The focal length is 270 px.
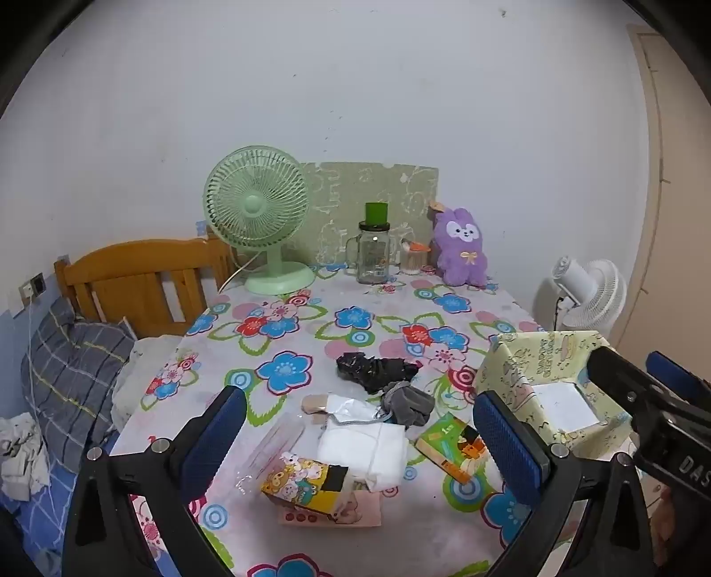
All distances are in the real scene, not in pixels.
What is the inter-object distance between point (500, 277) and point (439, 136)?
47.9cm

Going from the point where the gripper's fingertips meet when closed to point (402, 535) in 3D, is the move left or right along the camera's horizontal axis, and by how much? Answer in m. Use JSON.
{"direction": "right", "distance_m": 0.039}

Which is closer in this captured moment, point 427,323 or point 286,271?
point 427,323

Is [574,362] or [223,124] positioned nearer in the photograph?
[574,362]

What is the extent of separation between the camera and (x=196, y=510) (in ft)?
0.588

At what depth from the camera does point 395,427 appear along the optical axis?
27.1 cm

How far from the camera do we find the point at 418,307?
1.794 ft

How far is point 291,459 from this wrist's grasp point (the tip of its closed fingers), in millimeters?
158

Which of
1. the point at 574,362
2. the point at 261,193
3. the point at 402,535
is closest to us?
the point at 402,535

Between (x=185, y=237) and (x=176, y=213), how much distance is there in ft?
0.265

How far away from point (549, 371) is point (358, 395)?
0.268 metres

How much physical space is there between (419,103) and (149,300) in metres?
1.020

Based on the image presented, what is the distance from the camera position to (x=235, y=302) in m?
0.558

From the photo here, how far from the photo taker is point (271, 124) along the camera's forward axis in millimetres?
559

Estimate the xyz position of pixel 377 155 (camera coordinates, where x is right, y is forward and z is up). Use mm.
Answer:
(48, 623, 400)

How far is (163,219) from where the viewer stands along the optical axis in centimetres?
63.8

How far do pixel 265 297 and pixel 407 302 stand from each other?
307mm

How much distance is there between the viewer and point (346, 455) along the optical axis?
236 mm

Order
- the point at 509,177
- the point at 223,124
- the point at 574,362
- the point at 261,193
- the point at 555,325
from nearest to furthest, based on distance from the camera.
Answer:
the point at 574,362 < the point at 261,193 < the point at 223,124 < the point at 509,177 < the point at 555,325

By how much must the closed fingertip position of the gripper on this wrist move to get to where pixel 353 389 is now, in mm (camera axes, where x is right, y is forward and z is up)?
(-6, 217, -69)

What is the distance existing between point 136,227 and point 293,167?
622 millimetres

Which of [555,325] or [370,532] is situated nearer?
[370,532]

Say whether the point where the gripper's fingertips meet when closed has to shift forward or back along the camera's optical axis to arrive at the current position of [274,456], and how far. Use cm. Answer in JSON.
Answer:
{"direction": "forward", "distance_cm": 9.7}

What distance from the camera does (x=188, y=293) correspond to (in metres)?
0.734

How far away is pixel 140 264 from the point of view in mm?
667

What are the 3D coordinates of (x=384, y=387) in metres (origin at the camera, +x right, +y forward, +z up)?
(0.030, 0.310, -0.090)

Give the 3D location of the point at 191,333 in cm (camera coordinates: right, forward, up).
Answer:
(-31.7, 44.9, -4.3)
